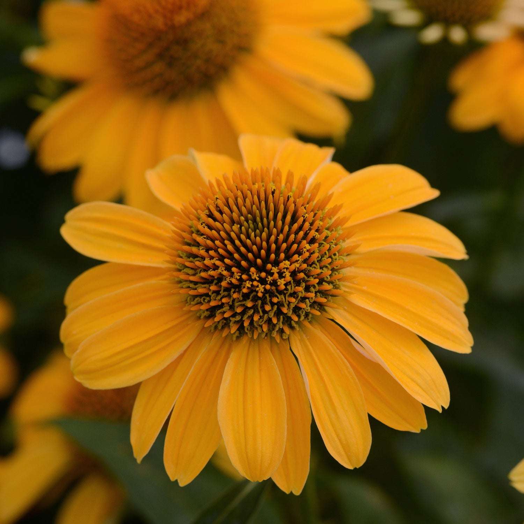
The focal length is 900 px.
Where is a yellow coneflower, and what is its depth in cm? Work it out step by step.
Pixel: (268, 308)
Edges: (67, 317), (466, 298)
Size in the image = √((466 − 67)² + (317 − 298)²) = 399 px
Actual size ≈ 7.9 cm
Depth = focal length × actual size ÷ size in the image = 900 × 7.9 ÷ 399 = 17.8 cm
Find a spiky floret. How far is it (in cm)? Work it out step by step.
Pixel: (259, 253)
Edges: (174, 273), (345, 234)
Size in the image = √((345 − 174)² + (273 − 234)²) = 175 px
Actual size ≈ 3.5 cm
Depth = focal length × actual size ÷ size in the image = 900 × 3.5 ÷ 175 = 18.0 cm
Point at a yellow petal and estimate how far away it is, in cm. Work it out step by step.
Pixel: (295, 423)
Edges: (286, 342), (297, 494)
Size in the image = √((297 − 286)² + (494 − 342)²) = 152 px
Actual size ≈ 2.8 cm
Depth = focal length × actual size ÷ size in the image = 900 × 2.8 ÷ 152 = 16.6 cm
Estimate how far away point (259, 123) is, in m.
0.238
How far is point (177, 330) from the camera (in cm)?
18.1
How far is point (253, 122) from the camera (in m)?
0.238
